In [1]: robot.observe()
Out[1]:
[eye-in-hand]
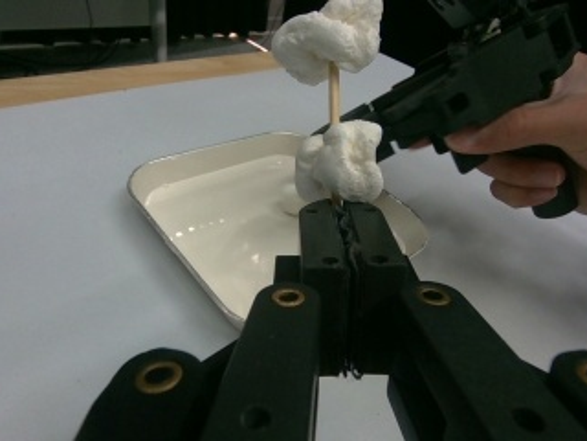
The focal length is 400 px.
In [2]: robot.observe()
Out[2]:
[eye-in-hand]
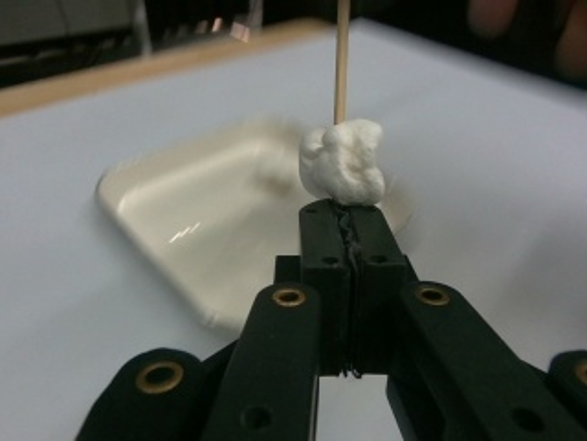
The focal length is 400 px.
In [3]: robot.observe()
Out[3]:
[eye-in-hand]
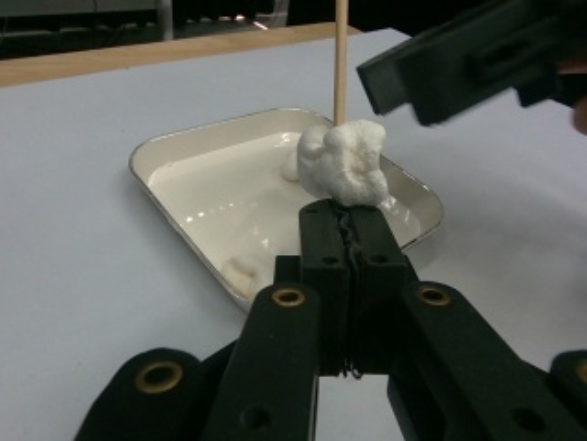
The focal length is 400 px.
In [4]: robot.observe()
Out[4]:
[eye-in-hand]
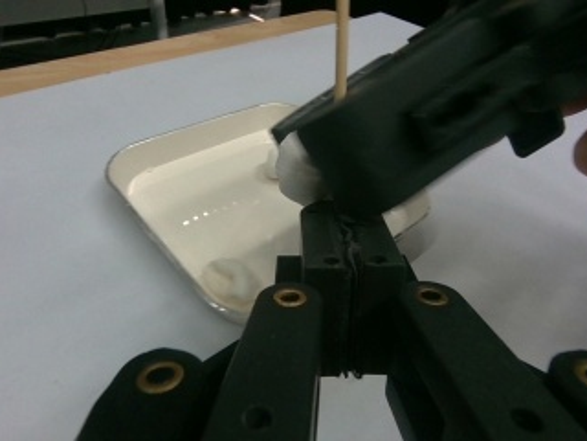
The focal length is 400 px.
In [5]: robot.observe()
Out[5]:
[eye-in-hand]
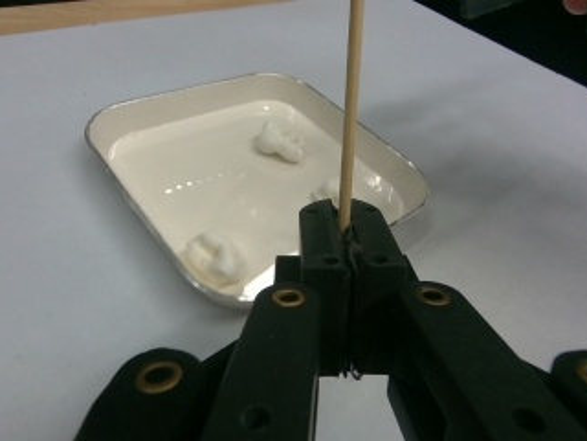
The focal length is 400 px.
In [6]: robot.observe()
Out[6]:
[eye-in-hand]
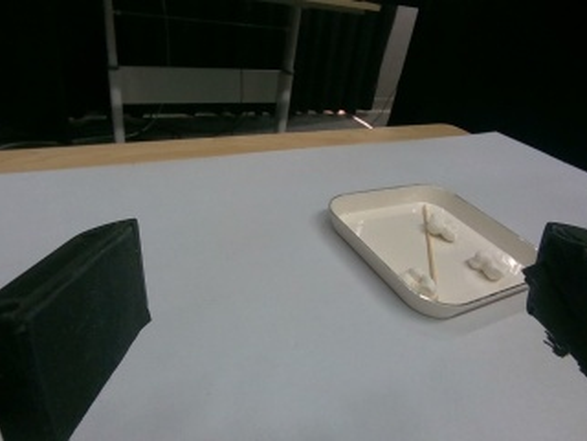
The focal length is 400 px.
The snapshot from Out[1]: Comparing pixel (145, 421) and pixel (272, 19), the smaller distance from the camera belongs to pixel (145, 421).
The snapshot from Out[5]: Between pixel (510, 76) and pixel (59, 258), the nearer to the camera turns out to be pixel (59, 258).
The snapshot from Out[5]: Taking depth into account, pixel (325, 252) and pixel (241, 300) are 3.3 inches apart.
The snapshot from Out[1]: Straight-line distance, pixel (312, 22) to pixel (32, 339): 6.8 inches.
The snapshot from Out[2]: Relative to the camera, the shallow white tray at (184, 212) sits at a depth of 9.6 inches.
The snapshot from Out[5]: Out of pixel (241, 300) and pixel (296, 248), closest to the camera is pixel (241, 300).
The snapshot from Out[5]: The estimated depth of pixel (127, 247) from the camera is 7.2 inches.
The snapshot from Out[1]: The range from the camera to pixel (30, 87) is 14.7 inches.
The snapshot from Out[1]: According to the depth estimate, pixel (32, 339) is 6.8 inches from the camera.
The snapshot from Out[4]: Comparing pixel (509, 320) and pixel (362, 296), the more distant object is pixel (509, 320).
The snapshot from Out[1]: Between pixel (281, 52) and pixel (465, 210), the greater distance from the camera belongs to pixel (465, 210).
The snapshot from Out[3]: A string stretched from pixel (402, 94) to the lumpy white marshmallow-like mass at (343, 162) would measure 3.7 inches.
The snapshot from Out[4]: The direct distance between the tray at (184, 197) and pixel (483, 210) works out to 7.5 inches.
